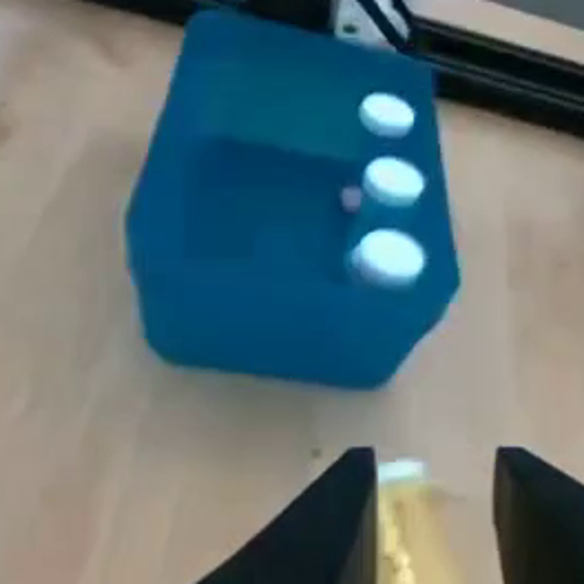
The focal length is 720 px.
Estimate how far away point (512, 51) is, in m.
0.518
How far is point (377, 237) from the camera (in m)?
0.283
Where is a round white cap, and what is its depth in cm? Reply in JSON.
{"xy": [392, 182], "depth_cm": 31.0}
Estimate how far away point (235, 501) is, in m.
0.266
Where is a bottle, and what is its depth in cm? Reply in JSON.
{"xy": [416, 560], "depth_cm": 26.8}
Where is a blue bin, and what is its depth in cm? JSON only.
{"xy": [255, 304], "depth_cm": 26.2}
